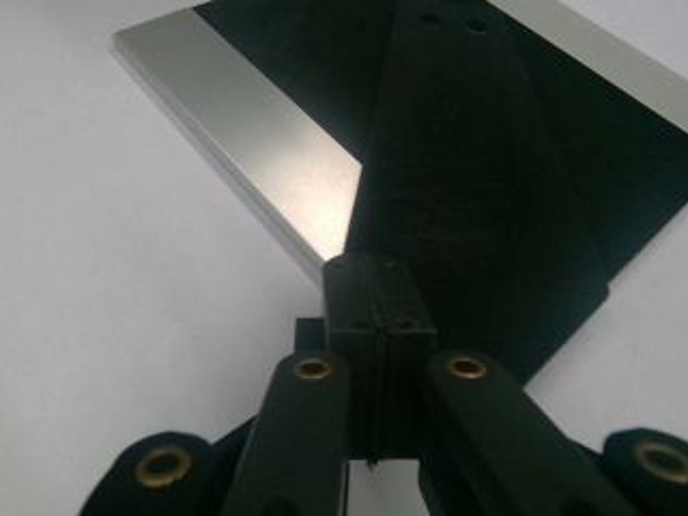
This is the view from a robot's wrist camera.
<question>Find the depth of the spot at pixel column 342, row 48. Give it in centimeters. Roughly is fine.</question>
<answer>Approx. 17 centimeters</answer>
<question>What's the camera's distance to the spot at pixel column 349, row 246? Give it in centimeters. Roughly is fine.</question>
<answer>Approx. 10 centimeters</answer>
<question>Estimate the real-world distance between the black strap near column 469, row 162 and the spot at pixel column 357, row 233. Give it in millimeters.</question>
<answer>Approx. 45 millimeters</answer>
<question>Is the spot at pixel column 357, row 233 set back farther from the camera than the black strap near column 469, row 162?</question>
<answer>No</answer>
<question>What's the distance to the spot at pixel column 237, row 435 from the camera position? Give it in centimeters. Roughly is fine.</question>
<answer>Approx. 6 centimeters</answer>
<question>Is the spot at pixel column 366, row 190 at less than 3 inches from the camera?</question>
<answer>No</answer>
